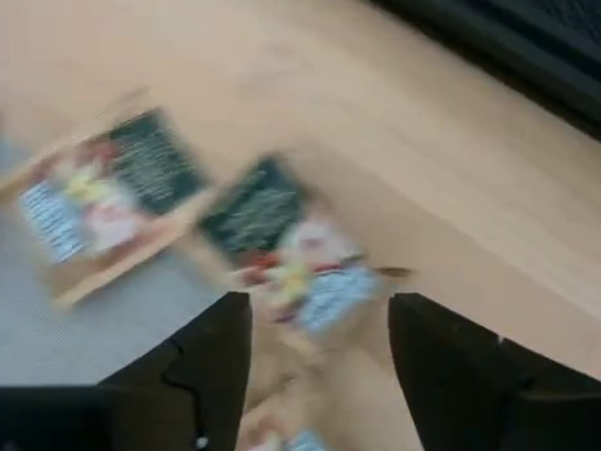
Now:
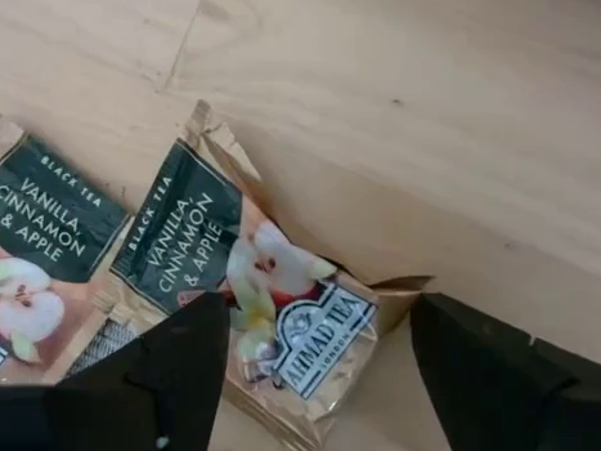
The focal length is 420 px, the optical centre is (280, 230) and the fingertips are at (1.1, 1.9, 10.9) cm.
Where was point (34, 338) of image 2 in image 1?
[111, 241]
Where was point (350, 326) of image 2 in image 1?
[357, 293]
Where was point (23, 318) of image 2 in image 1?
[107, 226]
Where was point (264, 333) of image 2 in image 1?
[297, 289]
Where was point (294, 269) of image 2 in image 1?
[330, 250]
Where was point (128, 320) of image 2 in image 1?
[189, 250]
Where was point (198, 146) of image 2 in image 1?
[282, 160]
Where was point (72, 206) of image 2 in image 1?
[170, 166]
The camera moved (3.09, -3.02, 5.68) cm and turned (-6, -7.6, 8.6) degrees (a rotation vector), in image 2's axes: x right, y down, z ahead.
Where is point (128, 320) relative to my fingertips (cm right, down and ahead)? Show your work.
In image 1: (189, 250)
Lens distortion: small
Corrected for the turn = (189, 250) rotated by (6, 7.6, -8.6) degrees = (247, 215)
Parallax in x = 247 - 128 = 119 px
Pixels from centre = 247 - 280 = -33 px
Depth = (focal length × move right - pixels from centre × move ahead) / parallax = (420 × 3.09 - (-33) × 5.68) / 119 = (1297.8 - (-187.44)) / 119 = 1485.24 / 119 = 12.5 cm
Right of the camera = (x - centre x) × depth / focal length = (128 - 280) × 12.5 / 420 = -4.5 cm
Down from the camera = (y - centre y) × depth / focal length = (320 - 230) × 12.5 / 420 = 2.7 cm
Offset = (right, down, depth) - fingertips = (-4.5, 2.7, 12.5) - (1.1, 1.9, 10.9) = (-5.6, 0.8, 1.6) cm
Is that point where the fingertips would close? no
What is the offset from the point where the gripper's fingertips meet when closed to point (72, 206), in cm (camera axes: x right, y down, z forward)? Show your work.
In image 1: (170, 166)
Lens distortion: small
Corrected for the turn = (170, 166) rotated by (6, 7.6, -8.6) degrees = (215, 136)
Parallax in x = 215 - 72 = 143 px
Pixels from centre = 215 - 280 = -65 px
Depth = (focal length × move right - pixels from centre × move ahead) / parallax = (420 × 3.09 - (-65) × 5.68) / 143 = (1297.8 - (-369.2)) / 143 = 1667 / 143 = 11.7 cm
Right of the camera = (x - centre x) × depth / focal length = (72 - 280) × 11.7 / 420 = -5.8 cm
Down from the camera = (y - centre y) × depth / focal length = (206 - 230) × 11.7 / 420 = -0.7 cm
Offset = (right, down, depth) - fingertips = (-5.8, -0.7, 11.7) - (1.1, 1.9, 10.9) = (-6.9, -2.6, 0.8) cm
Is that point where the fingertips would close? no
